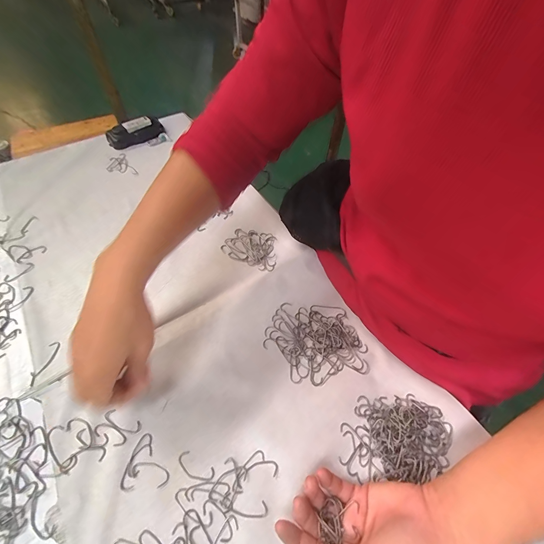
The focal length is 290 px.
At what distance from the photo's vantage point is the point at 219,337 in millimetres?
353

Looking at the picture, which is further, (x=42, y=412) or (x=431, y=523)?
(x=42, y=412)

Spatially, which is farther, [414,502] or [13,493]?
[13,493]

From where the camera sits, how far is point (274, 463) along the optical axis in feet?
0.93

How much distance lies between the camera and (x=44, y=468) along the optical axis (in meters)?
0.28

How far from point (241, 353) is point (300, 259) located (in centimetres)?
15.7

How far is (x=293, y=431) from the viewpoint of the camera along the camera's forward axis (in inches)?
11.80

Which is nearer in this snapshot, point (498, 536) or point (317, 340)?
point (498, 536)

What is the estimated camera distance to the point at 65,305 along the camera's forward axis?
1.242ft

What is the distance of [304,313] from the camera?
1.242 feet

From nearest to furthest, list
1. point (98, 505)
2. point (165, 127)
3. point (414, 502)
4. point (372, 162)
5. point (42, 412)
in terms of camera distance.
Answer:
point (372, 162), point (414, 502), point (98, 505), point (42, 412), point (165, 127)

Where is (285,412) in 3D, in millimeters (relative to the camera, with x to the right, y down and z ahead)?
(14, 151, 311)

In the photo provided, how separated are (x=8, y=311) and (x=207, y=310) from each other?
0.808 feet

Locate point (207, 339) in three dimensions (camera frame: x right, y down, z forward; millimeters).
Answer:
(-78, 81, 350)

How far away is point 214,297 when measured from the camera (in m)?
0.39

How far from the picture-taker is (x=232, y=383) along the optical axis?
1.065 ft

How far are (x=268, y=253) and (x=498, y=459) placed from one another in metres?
0.33

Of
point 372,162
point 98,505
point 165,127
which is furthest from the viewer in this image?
point 165,127

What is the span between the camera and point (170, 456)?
0.28 meters

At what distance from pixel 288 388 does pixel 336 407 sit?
0.06 m

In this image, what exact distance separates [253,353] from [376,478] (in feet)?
0.56

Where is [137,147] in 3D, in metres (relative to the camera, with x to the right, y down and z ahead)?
(-0.267, -0.249, 0.579)

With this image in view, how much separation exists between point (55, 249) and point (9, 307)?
99 millimetres
